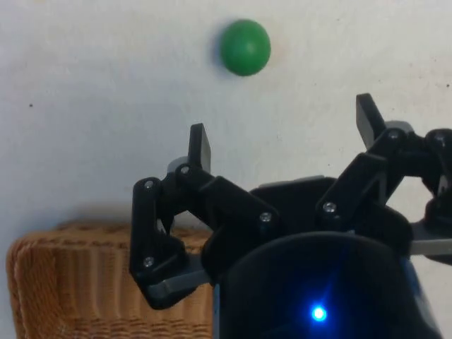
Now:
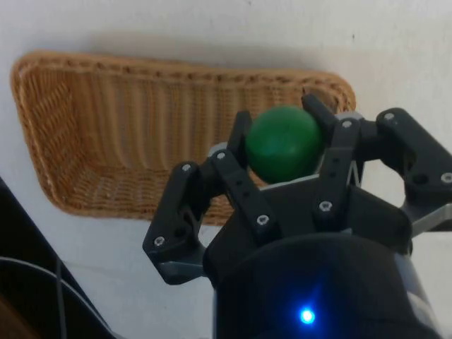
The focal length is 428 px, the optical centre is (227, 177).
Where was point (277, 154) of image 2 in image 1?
out of view
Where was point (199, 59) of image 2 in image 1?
[178, 224]
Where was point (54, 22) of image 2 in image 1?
[49, 200]
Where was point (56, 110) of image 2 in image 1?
[41, 275]
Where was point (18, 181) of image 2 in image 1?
out of view
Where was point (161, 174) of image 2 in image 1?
[134, 323]
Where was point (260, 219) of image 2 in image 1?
moved
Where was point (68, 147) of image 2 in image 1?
[47, 307]
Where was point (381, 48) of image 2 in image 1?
hidden
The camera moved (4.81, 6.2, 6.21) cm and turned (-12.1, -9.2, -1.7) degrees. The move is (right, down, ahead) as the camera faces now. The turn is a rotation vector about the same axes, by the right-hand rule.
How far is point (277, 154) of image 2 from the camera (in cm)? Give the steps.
Same point in image 1: out of view, so can't triangulate
Depth ≈ 18.7 cm
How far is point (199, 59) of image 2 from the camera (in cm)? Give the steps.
Same point in image 1: (178, 224)
Lens distortion: small
Corrected for the turn = (178, 224) rotated by (12.1, 9.2, 1.7) degrees = (247, 133)
Parallax in y = 133 - 59 = 74 px
Pixels from centre = 133 - 177 = -44 px
Depth = (focal length × move down - pixels from centre × move ahead) / parallax = (428 × 6.2 - (-44) × 6.21) / 74 = (2653.6 - (-273.24)) / 74 = 2926.84 / 74 = 39.6 cm
